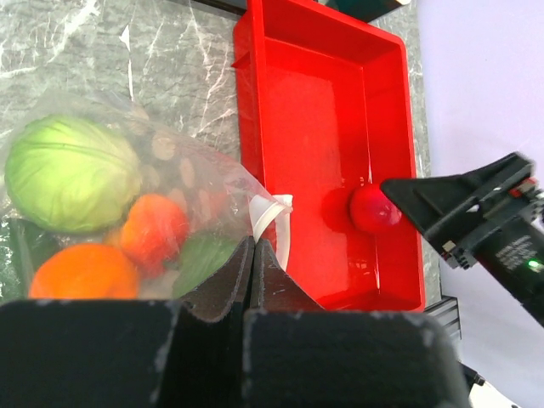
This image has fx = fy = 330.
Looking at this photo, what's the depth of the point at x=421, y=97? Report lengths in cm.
70.1 centimeters.
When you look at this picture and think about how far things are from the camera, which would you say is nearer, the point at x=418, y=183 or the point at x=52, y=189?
The point at x=52, y=189.
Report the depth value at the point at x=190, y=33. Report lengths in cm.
39.7 centimeters.
